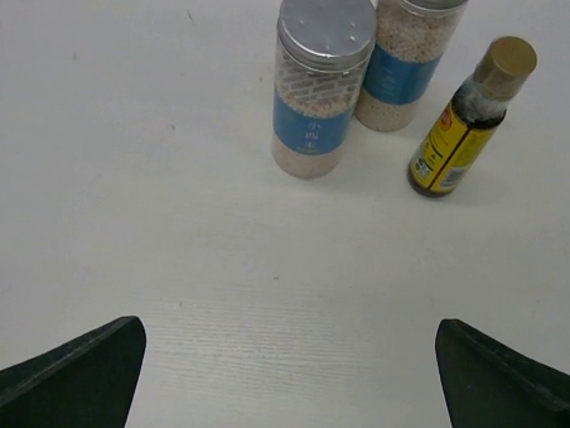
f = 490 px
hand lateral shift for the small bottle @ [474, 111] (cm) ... right 10.9
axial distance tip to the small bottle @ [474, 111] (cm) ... 19.1
